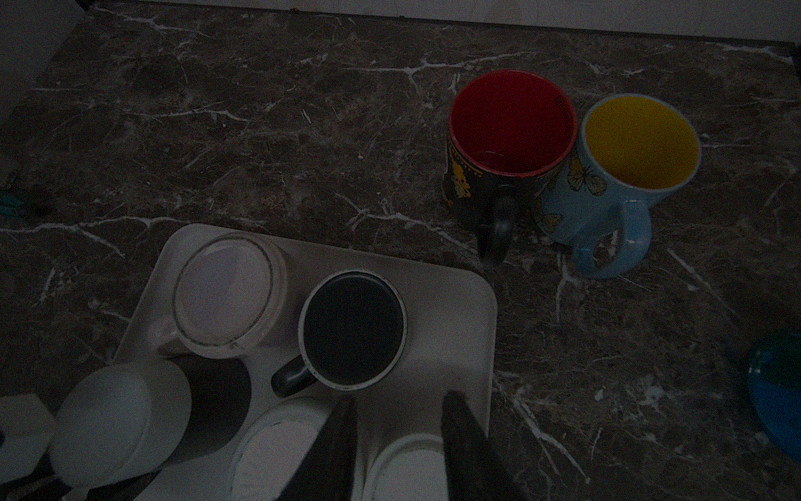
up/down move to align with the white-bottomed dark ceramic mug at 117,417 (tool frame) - 0.092 meters down.
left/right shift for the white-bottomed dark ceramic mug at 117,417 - 0.188 meters to the left.
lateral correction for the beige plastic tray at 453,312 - 0.058 meters to the right.
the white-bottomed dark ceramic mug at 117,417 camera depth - 0.188 meters.
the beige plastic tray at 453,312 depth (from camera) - 0.289 meters.
